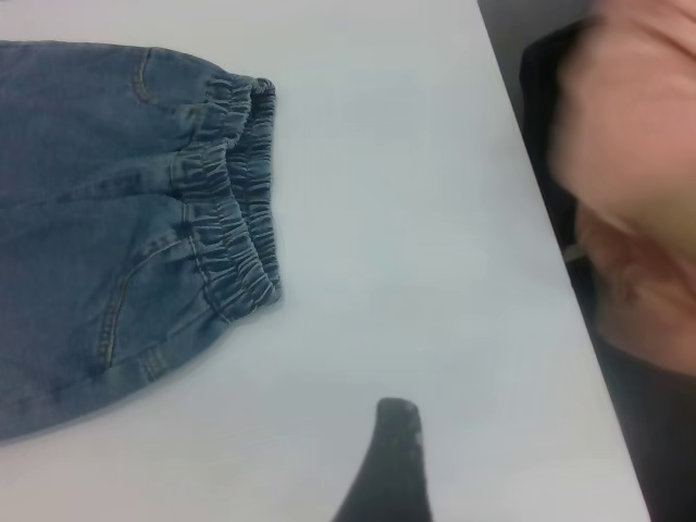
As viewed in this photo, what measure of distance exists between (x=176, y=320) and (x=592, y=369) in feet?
0.96

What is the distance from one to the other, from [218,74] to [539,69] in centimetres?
33.7

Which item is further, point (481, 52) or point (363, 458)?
point (481, 52)

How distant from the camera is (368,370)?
45.7 centimetres

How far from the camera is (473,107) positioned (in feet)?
1.88

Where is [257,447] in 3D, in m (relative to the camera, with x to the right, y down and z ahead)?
(-0.056, 0.118, 0.434)

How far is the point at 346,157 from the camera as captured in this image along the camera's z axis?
0.55 metres

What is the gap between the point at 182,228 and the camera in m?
0.52

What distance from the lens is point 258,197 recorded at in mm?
536

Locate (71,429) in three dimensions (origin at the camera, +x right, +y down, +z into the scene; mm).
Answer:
(-181, 109, 446)

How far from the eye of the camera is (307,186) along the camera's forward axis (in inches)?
21.26

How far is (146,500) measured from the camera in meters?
0.42

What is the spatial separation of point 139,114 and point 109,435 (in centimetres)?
28.0

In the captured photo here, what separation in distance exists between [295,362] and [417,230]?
14.2 centimetres

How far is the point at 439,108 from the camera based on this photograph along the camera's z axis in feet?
1.89

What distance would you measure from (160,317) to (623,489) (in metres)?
0.33

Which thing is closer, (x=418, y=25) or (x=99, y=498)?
(x=99, y=498)

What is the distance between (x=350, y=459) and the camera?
1.400 feet

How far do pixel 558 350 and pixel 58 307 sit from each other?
0.36 m

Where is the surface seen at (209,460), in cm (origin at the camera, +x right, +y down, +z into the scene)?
(-8.6, 12.6, 43.1)
